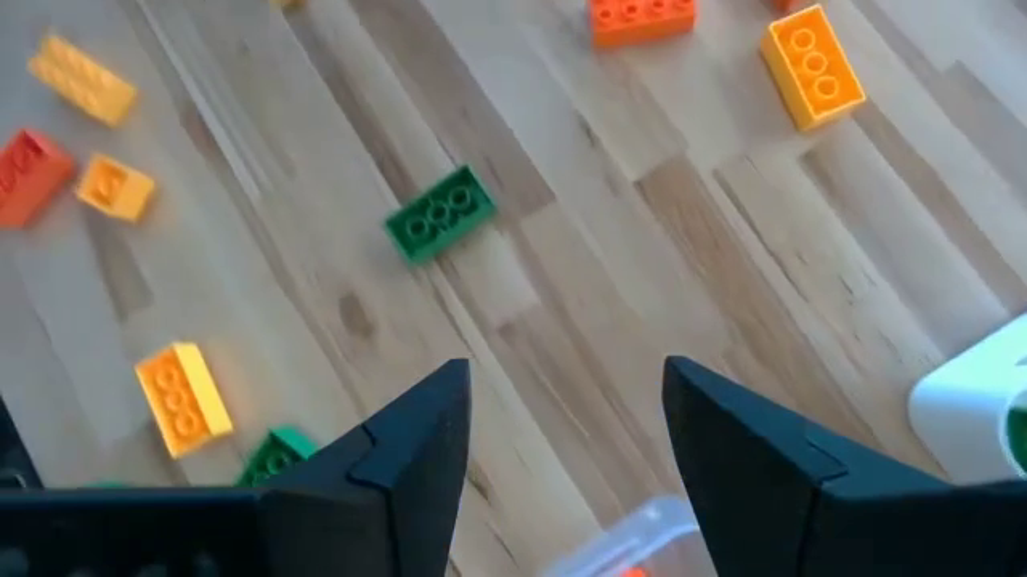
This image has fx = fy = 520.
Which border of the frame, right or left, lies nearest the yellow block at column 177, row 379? Left
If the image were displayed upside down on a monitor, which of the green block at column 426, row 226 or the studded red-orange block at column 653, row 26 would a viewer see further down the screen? The studded red-orange block
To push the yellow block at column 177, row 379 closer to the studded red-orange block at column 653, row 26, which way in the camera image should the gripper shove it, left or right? Right
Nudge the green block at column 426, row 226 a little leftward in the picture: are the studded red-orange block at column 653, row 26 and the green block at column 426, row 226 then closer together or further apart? Further apart
